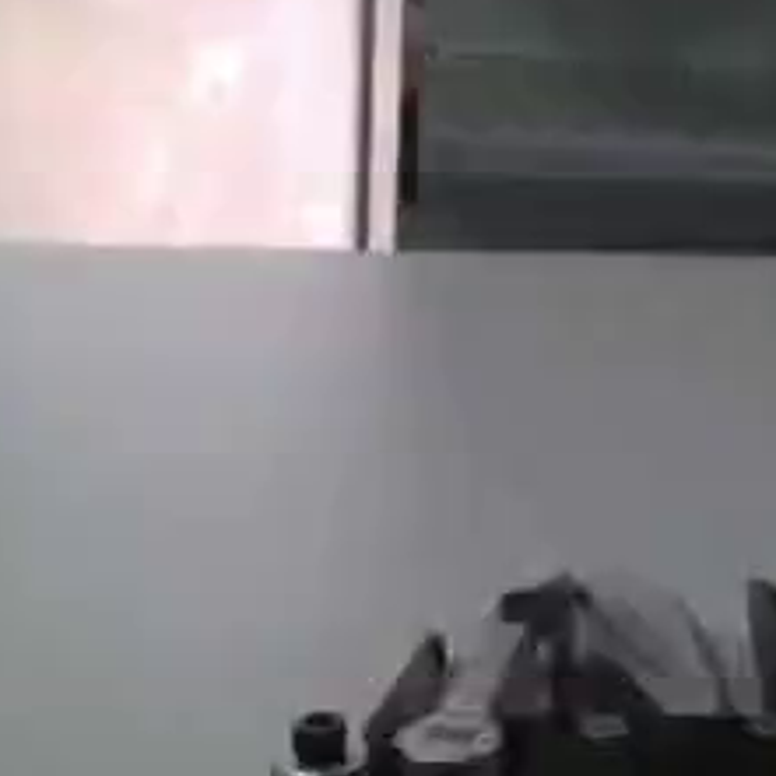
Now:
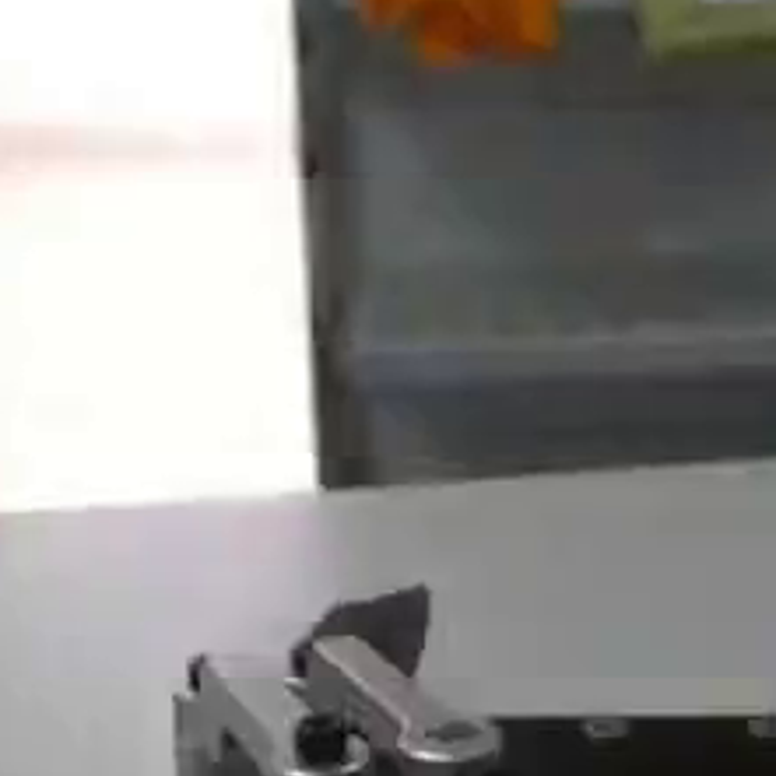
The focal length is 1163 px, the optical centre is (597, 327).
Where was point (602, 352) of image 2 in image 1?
[680, 160]
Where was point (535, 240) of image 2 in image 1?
[585, 43]
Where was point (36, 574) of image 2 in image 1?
[255, 309]
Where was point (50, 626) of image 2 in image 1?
[301, 360]
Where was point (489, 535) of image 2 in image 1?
[719, 309]
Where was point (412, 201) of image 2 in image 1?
out of view
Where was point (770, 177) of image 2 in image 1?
out of view
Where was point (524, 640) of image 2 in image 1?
out of view
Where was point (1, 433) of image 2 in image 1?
out of view
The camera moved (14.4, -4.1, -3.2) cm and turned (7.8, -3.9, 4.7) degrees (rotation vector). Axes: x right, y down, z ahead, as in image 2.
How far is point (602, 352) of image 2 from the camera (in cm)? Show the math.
Match in image 1: (680, 160)
Lens distortion: small
Corrected for the turn = (680, 160) rotated by (-7.8, 3.9, -4.7) degrees = (751, 309)
Parallax in x = 751 - 602 = 149 px
Pixels from centre = 751 - 597 = 154 px
Depth = (focal length · move right - pixels from centre · move ahead) / parallax = (1163 · 14.4 - 154 · (-3.2)) / 149 = (16747.2 - (-492.8)) / 149 = 17240 / 149 = 115.7 cm
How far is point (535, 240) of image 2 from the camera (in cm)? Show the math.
Match in image 1: (585, 43)
Lens distortion: small
Corrected for the turn = (585, 43) rotated by (-7.8, 3.9, -4.7) degrees = (647, 205)
Parallax in x = 647 - 535 = 112 px
Pixels from centre = 647 - 597 = 50 px
Depth = (focal length · move right - pixels from centre · move ahead) / parallax = (1163 · 14.4 - 50 · (-3.2)) / 112 = (16747.2 - (-160)) / 112 = 16907.2 / 112 = 151.0 cm
